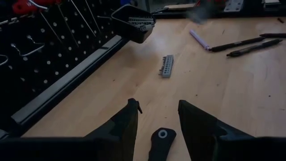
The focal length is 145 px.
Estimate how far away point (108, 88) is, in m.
0.36
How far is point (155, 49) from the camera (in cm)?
45.8
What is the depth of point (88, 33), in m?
0.41
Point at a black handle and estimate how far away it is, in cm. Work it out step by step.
Location: (161, 143)
Opposite edges: (151, 143), (171, 146)
Span in the image = √((171 - 151)² + (146 - 143)²) = 20 px
Physical span ≈ 3.0 cm
Depth = focal length · physical span / span in the image = 145 · 3.0 / 20 = 21.8 cm
